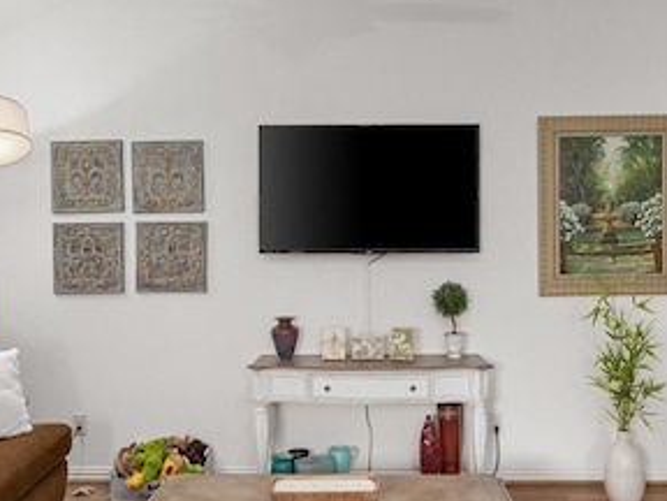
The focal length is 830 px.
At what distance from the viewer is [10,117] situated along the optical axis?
4044mm

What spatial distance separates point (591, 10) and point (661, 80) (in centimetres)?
54

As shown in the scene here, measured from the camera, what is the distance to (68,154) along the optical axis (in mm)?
4640

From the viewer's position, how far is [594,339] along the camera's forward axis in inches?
179

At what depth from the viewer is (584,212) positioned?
14.8 feet

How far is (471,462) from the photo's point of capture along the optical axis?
168 inches

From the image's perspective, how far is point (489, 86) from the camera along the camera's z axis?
4537 millimetres

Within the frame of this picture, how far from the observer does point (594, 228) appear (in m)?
4.52

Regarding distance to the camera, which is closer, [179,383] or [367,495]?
[367,495]

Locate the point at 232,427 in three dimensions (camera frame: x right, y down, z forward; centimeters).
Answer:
(-55, 98, 467)

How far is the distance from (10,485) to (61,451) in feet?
1.72

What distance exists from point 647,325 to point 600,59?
1.48 m

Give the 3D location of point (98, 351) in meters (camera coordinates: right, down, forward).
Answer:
(-1.30, 0.56, 4.68)

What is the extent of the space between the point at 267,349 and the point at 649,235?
2194 mm

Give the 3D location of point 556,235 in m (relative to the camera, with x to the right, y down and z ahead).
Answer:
(1.22, -0.09, 4.51)

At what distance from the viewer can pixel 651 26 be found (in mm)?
4481

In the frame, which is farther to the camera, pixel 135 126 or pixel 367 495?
pixel 135 126

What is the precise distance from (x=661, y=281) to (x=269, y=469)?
2.33 m

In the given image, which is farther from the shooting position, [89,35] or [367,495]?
[89,35]

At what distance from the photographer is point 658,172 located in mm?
4499

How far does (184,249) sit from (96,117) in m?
0.89
